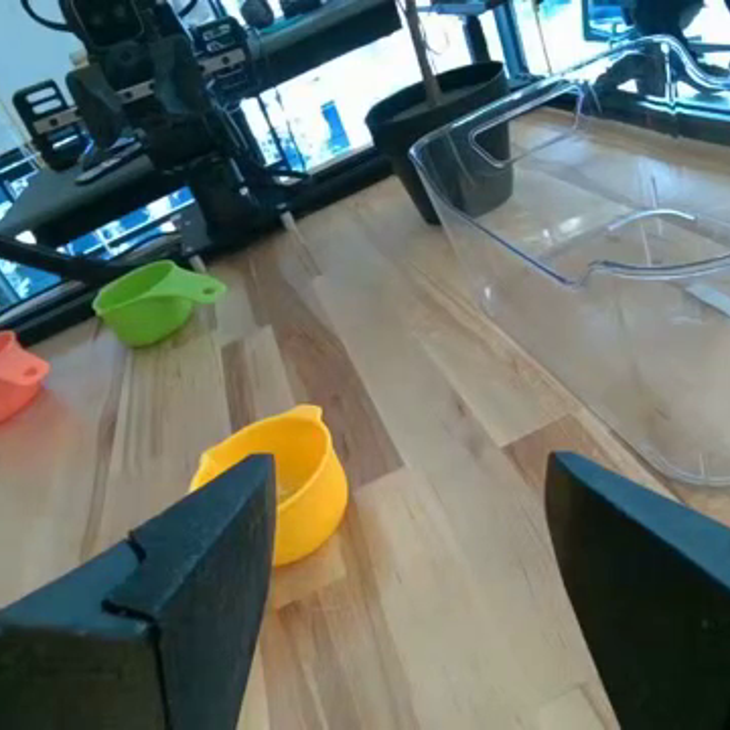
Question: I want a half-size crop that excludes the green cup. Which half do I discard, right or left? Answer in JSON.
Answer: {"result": "left"}

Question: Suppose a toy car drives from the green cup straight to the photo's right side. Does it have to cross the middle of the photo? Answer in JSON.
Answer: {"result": "yes"}

